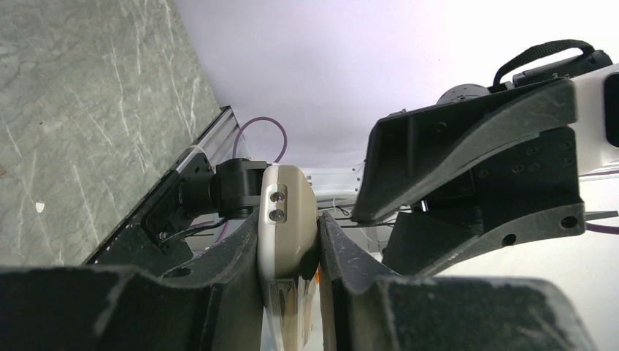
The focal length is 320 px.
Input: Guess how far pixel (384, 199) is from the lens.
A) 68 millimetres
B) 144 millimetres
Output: B)
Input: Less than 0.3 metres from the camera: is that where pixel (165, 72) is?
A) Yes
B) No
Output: B)
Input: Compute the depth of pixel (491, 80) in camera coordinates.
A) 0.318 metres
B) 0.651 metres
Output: B)
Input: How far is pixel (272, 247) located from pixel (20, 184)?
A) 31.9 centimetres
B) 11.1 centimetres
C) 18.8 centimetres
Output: A)
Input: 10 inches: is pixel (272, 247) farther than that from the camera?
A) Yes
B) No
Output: B)
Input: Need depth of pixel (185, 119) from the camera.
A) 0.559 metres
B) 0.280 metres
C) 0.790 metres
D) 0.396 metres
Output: A)
